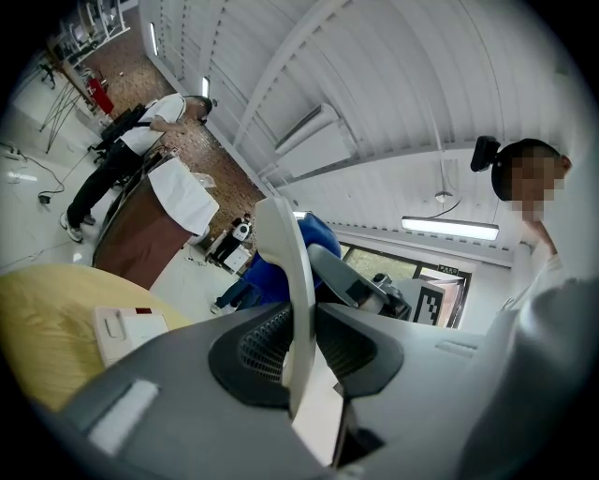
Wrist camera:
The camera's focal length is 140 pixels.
Q: what is distance of the cloth at (319,231) to the camera
Options: 0.17 metres | 0.30 metres
A: 0.17 metres
Q: what is distance of the point at (302,135) to the camera
Options: 0.93 metres | 0.48 metres | 1.82 metres
A: 1.82 metres
Q: what is distance of the point at (344,200) to the camera
Options: 6.22 metres | 2.85 metres
A: 2.85 metres
Q: what is distance of the point at (199,202) to the camera
Options: 0.47 metres | 0.69 metres | 1.01 metres | 0.32 metres
A: 0.69 metres
Q: what is distance of the point at (378,258) to the camera
Options: 1.82 metres | 2.82 metres
A: 2.82 metres
